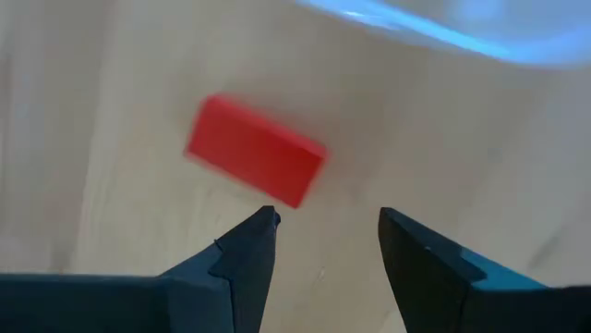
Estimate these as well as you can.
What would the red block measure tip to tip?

Taking its longest dimension, the red block measures about 0.061 meters.

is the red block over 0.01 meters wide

yes

